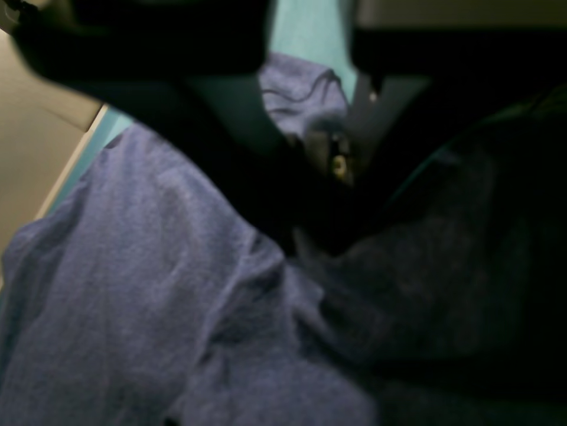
Checking: how far is the blue-grey fabric at (166, 284) from my camera right now?

about 188 millimetres

Does pixel (42, 271) lie farther from the camera than pixel (51, 97)? Answer yes or no.

no

Determine the additional camera distance of pixel (120, 154) over pixel (54, 367).

about 141 millimetres

What's the range from the camera to pixel (138, 209)?

about 281 millimetres

Now determine: pixel (44, 170) or pixel (52, 325), which is farther from the camera?

pixel (44, 170)

Kindly provide the distance between pixel (51, 97) and the blue-grey fabric at (166, 284).

about 701 millimetres

